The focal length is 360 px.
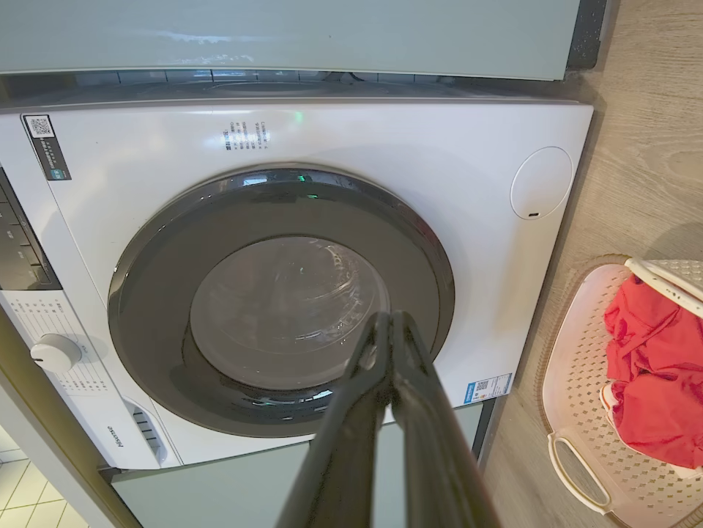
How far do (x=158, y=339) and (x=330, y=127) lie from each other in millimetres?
372

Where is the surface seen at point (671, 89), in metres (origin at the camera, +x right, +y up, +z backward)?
(0.401, 0.221, -0.404)

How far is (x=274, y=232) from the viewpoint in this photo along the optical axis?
472 mm

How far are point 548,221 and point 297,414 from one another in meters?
0.544

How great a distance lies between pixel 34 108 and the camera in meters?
0.402

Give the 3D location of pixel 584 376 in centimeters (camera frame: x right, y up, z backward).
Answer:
(33.4, -16.2, -48.8)

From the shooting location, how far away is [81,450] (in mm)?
626

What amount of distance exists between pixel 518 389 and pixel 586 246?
401 millimetres

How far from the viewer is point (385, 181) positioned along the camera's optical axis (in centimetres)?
48.7

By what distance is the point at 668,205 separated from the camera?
423 mm

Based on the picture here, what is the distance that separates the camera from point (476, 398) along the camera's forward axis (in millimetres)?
774

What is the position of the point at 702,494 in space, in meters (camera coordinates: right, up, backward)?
(0.388, -0.258, -0.348)

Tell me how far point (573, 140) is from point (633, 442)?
1.394 ft

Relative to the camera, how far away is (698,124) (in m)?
0.376

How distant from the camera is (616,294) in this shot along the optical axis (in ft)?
1.328

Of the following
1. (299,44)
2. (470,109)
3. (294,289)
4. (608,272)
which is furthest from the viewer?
(294,289)

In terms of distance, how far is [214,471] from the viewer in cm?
72.1

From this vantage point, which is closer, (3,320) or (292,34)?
(292,34)

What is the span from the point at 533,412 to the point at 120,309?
2.580ft

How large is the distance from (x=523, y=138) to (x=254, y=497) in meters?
0.868

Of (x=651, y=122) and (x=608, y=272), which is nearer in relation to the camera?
(x=608, y=272)

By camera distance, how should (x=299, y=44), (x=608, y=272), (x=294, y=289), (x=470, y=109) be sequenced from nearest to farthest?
(x=608, y=272) < (x=299, y=44) < (x=470, y=109) < (x=294, y=289)
